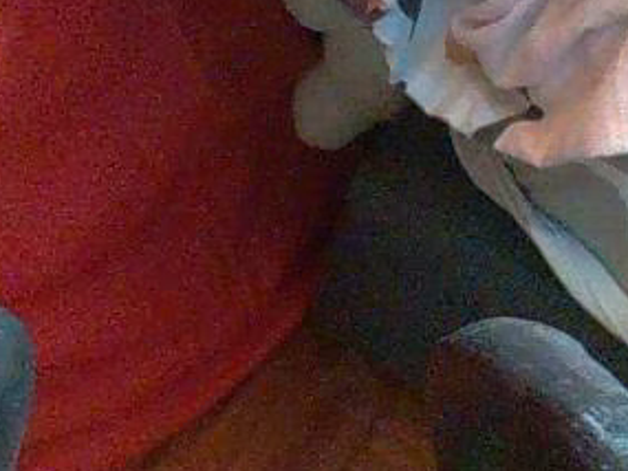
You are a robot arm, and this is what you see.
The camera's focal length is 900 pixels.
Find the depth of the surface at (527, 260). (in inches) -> 18.2 inches
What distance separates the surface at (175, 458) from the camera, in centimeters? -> 62.4 centimeters
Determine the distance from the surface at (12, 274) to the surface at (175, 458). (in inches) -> 11.0 inches
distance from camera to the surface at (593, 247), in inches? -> 16.8 inches
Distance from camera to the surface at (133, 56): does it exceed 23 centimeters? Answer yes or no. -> yes
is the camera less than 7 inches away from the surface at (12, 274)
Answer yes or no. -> no
